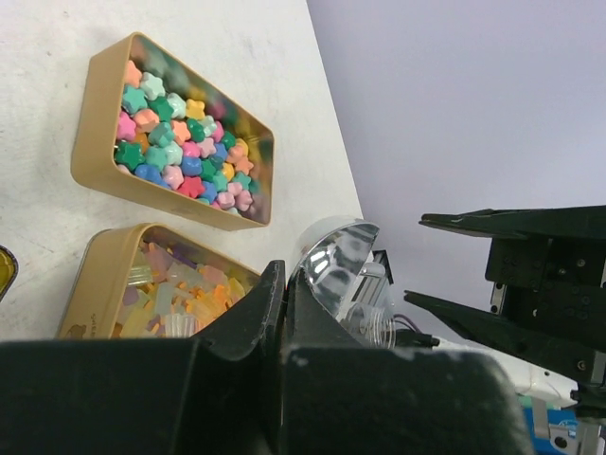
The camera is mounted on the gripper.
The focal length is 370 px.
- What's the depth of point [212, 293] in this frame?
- 37 cm.
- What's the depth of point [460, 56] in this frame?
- 62 cm.
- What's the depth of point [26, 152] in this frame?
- 25 cm.
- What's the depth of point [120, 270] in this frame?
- 25 cm.
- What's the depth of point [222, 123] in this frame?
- 41 cm.
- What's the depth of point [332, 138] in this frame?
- 69 cm.
